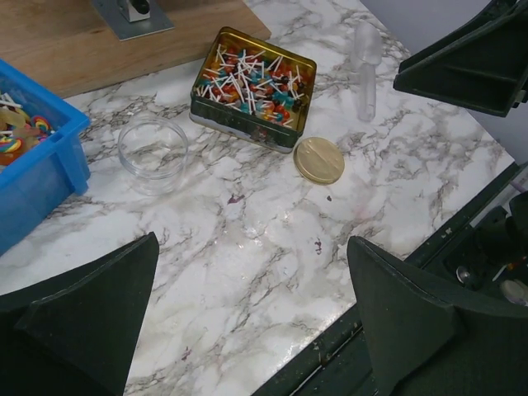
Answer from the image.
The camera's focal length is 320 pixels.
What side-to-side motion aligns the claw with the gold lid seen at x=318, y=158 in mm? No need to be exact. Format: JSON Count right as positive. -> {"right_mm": 88}
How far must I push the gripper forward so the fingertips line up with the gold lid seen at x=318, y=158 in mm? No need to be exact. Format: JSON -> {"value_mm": 300}
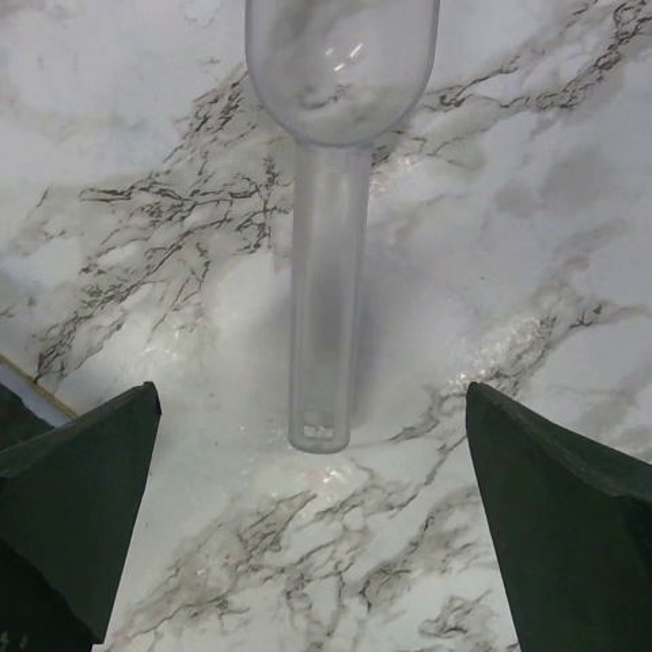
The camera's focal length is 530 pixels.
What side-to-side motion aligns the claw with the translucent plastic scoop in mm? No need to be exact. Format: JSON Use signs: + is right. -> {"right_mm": 10}
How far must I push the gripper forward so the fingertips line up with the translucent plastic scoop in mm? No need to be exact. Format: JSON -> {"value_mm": 122}
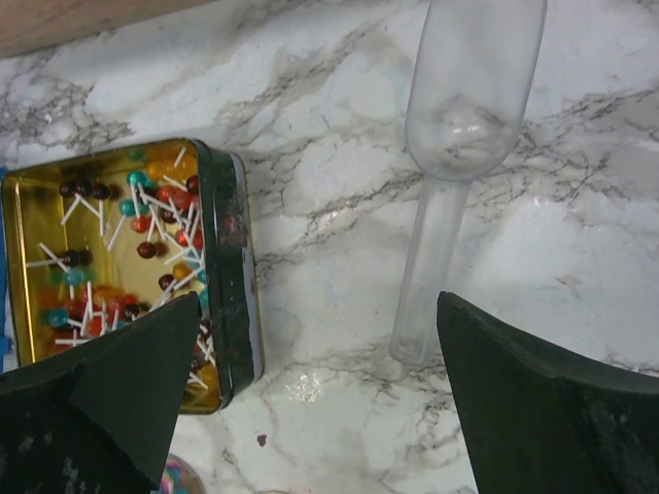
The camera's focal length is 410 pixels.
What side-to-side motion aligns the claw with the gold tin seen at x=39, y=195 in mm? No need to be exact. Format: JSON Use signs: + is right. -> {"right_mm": -220}
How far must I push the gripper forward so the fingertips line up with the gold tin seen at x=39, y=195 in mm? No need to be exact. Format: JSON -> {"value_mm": 151}
